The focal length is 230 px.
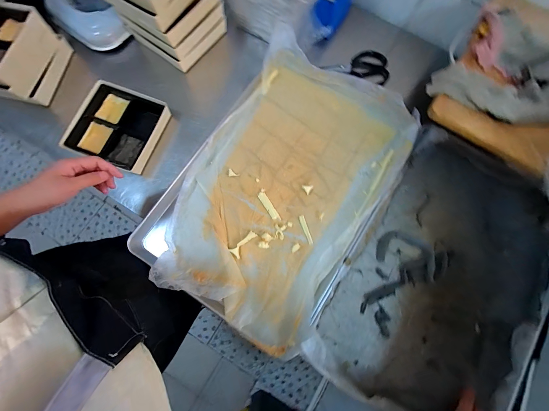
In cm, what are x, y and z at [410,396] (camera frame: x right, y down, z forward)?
(26.7, 37.6, 45.9)

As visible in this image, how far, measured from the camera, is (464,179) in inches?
21.48

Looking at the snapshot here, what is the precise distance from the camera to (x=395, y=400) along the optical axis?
45.1cm

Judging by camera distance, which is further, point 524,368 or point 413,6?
point 413,6

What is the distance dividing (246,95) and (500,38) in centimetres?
50.1

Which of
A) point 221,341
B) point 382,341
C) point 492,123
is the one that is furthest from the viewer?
point 221,341

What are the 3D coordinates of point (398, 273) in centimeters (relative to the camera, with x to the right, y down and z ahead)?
(26.4, 14.6, 50.0)

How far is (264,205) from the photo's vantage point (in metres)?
0.526

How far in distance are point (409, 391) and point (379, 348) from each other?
0.092 metres

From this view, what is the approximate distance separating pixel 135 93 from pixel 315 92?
421mm

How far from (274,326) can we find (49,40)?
80.3cm

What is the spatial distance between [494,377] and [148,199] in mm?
785

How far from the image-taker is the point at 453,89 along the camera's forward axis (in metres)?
0.432

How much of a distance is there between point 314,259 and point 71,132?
1.962 feet

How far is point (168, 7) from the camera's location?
45.6 centimetres

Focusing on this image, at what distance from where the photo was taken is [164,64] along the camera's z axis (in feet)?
1.987

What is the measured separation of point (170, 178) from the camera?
0.545 meters

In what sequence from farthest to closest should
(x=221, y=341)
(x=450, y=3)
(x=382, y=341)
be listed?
(x=221, y=341)
(x=450, y=3)
(x=382, y=341)

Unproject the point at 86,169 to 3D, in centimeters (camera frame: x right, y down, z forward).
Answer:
(-29.5, -5.6, 36.7)

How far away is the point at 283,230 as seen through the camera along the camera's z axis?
51.6cm

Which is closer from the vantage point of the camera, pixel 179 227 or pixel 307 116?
pixel 179 227

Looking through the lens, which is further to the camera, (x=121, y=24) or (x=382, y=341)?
(x=121, y=24)

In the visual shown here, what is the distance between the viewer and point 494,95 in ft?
1.378
